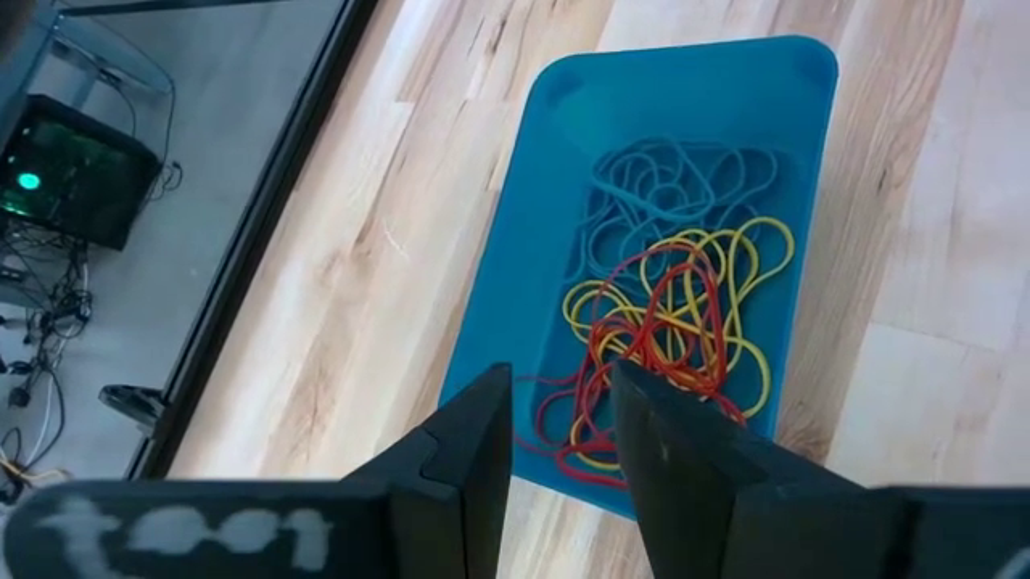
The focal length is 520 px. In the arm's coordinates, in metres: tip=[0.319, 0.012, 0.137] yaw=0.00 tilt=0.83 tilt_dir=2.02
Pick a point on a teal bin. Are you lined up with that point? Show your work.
Teal bin: at (737, 95)
Spot straight below the gripper: (683, 445)
Offset right in the picture ≈ 0.047 m
Offset up in the picture ≈ 0.142 m
Picture right, in the arm's axes = (cos(yaw), sin(yaw)) = (cos(0.00), sin(0.00)) = (1.000, 0.000)
Picture up, in the arm's axes = (-sin(yaw), cos(yaw)) = (0.000, 1.000)
Move = offset right · picture right + offset up · picture up = 0.047 · (1.000, 0.000) + 0.142 · (0.000, 1.000) = (0.047, 0.142) m
Goal = tip + move = (0.319, 0.012) + (0.047, 0.142) = (0.366, 0.154) m
Length of the move = √(0.047² + 0.142²) = 0.150 m
Lined up (within 0.02 m)? 0.150 ≥ 0.02, so no
